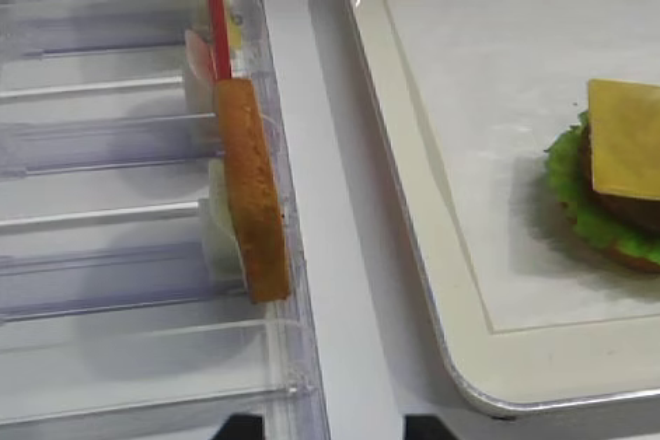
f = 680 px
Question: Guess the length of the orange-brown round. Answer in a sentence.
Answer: The maximum extent of the orange-brown round is roughly 0.096 m.

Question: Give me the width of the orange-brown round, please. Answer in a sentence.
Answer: The physical width of the orange-brown round comes out to 0.019 m.

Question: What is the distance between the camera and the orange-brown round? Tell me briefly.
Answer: The camera depth at the orange-brown round is 0.264 m.

